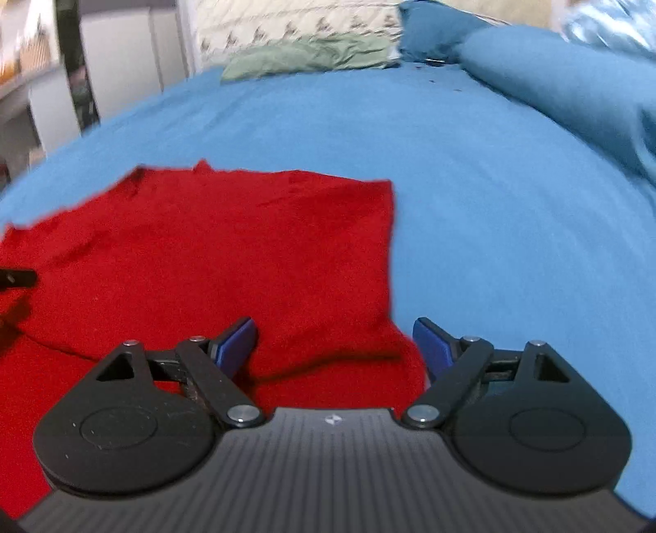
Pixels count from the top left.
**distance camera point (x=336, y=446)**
The camera is 2 in from point (x=336, y=446).

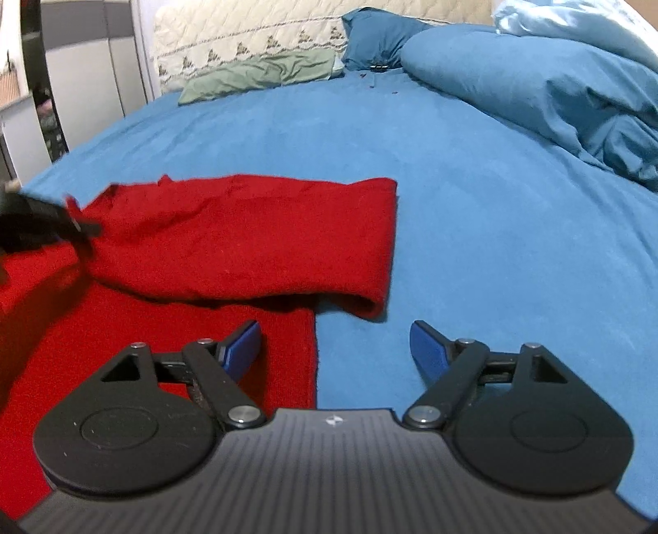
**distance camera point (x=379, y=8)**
The camera is 42 in from point (x=379, y=8).

